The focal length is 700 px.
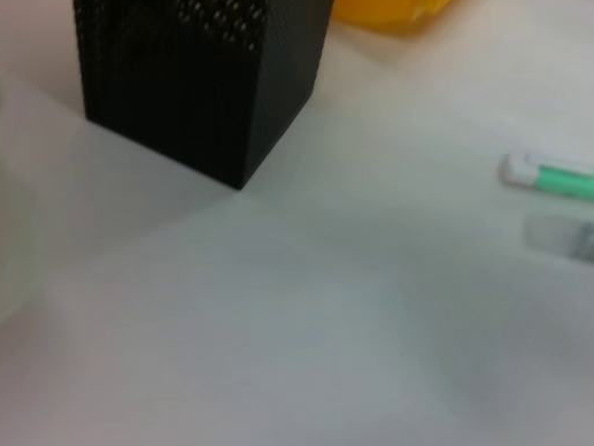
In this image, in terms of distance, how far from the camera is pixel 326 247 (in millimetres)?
268

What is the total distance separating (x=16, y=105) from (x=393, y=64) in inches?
6.77

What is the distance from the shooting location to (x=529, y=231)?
0.29 metres

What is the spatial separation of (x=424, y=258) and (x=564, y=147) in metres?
0.10

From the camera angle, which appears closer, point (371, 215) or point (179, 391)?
point (179, 391)

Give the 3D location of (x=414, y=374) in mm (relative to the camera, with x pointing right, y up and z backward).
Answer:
(40, -52, -241)

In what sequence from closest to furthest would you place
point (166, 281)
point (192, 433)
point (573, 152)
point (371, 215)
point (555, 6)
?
point (192, 433), point (166, 281), point (371, 215), point (573, 152), point (555, 6)

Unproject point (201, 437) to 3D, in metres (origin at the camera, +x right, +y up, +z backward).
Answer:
(-0.029, -0.066, -0.217)

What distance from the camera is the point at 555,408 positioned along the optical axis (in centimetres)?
24.1

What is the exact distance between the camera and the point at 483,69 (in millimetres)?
351

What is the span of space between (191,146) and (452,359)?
0.12 m

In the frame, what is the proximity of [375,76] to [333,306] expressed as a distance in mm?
132

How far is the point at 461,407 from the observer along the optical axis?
23.6cm

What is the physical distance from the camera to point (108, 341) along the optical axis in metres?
0.23

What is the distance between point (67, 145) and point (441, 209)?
0.500ft

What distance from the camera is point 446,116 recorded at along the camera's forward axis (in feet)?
1.06

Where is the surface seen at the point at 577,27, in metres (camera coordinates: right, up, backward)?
(0.156, 0.109, -0.386)

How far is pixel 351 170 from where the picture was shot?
29.4cm

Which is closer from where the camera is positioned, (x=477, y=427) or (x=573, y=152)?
(x=477, y=427)

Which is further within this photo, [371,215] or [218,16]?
[371,215]

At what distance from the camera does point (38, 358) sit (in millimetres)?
225

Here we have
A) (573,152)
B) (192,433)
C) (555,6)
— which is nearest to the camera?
(192,433)

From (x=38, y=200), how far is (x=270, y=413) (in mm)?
115
